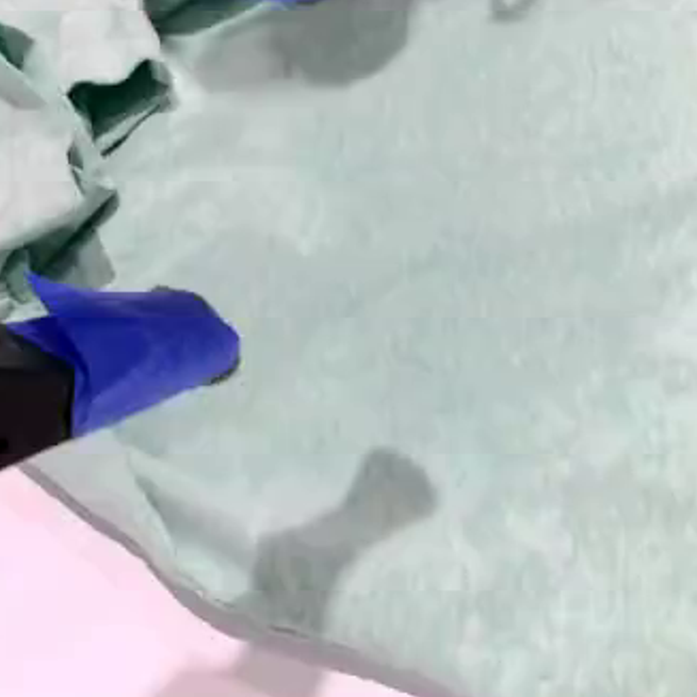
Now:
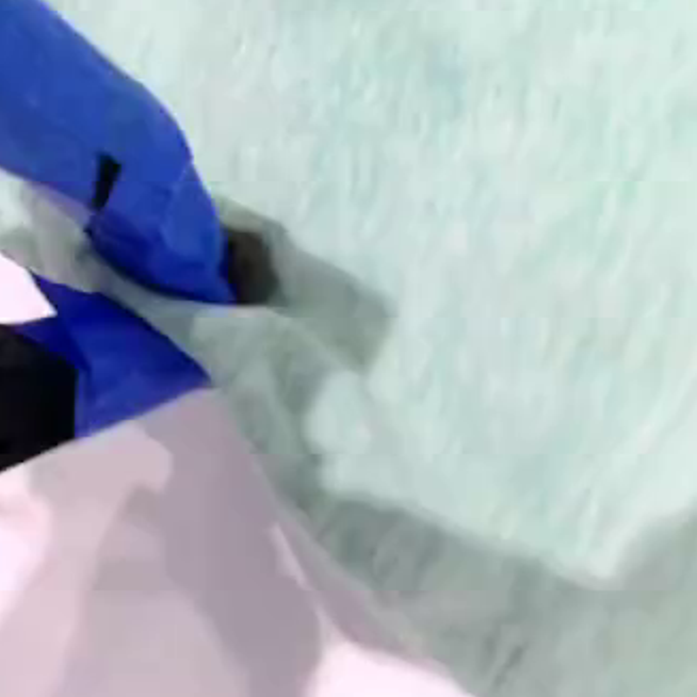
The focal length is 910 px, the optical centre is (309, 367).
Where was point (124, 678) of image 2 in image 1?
out of view
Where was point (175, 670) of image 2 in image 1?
out of view
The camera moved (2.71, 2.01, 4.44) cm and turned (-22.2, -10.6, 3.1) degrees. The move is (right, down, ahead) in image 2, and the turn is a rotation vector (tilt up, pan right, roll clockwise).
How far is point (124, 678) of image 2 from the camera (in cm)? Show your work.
In image 1: out of view, so can't triangulate
Depth ≈ 13.4 cm
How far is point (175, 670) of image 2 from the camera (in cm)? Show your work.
In image 1: out of view, so can't triangulate
Depth ≈ 13.0 cm
